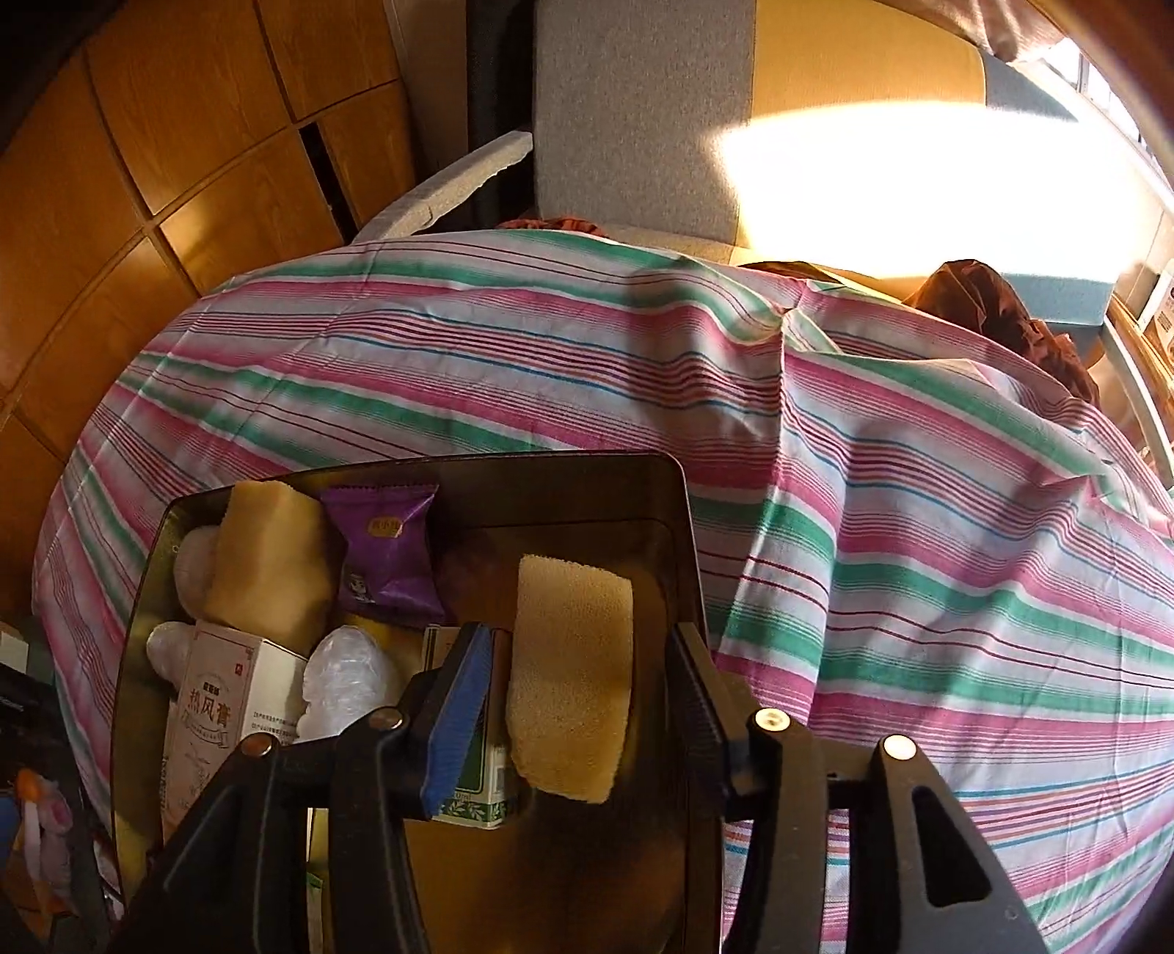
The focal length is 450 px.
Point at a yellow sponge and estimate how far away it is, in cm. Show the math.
Position in the image: (569, 697)
Opposite edges: (510, 674), (631, 685)
Apparent size = sqrt((631 - 510)^2 + (685 - 674)^2) = 121 px
Real size: about 3.3 cm
Depth = focal length * real size / apparent size = 450 * 3.3 / 121 = 12.3 cm
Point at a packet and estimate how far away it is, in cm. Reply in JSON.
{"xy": [389, 581], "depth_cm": 16.7}
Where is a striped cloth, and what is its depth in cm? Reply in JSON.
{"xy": [935, 548], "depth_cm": 17.3}
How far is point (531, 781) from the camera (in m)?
0.108
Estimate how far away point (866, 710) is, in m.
0.144
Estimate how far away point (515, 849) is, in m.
0.137
